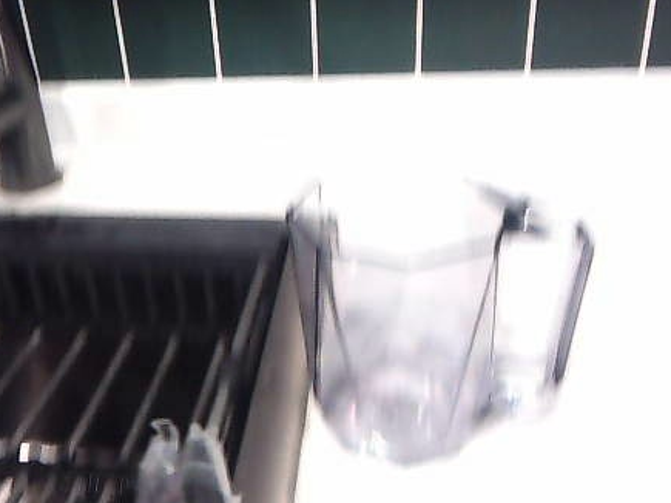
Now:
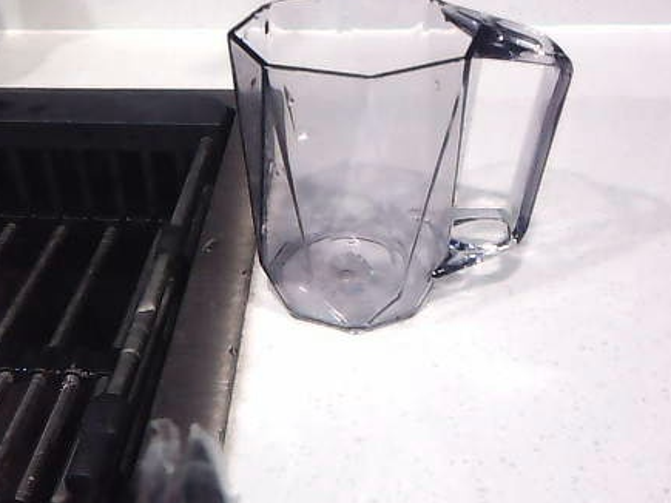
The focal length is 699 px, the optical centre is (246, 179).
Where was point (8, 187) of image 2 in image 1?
[82, 301]
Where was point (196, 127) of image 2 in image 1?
[254, 250]
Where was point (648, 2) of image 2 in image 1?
out of view
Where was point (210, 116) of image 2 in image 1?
[267, 240]
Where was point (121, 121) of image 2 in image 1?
[185, 243]
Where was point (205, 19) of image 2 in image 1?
[262, 140]
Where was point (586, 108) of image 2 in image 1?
[628, 232]
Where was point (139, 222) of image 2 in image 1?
[200, 335]
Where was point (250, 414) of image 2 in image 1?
out of view
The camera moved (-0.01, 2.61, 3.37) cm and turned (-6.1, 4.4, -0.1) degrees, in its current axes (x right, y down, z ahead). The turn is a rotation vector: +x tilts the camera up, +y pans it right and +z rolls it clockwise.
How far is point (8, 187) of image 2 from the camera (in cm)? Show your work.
Same point in image 1: (82, 301)
Lens distortion: small
With the camera's turn undone = (82, 301) rotated by (6.1, -4.4, 0.1) degrees = (27, 227)
Shift in y = 227 - 187 = 40 px
Pixels from centre = 227 - 179 = 48 px
Depth = (focal length × move down - pixels from centre × move ahead) / shift = (699 × 2.61 - 48 × 3.37) / 40 = (1824.39 - 161.76) / 40 = 1662.63 / 40 = 41.6 cm
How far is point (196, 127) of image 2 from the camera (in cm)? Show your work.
Same point in image 1: (254, 250)
Lens distortion: small
With the camera's turn undone = (254, 250) rotated by (6.1, -4.4, 0.1) degrees = (200, 175)
Shift in y = 175 - 127 = 48 px
Pixels from centre = 175 - 179 = -4 px
Depth = (focal length × move down - pixels from centre × move ahead) / shift = (699 × 2.61 - (-4) × 3.37) / 48 = (1824.39 - (-13.48)) / 48 = 1837.87 / 48 = 38.3 cm
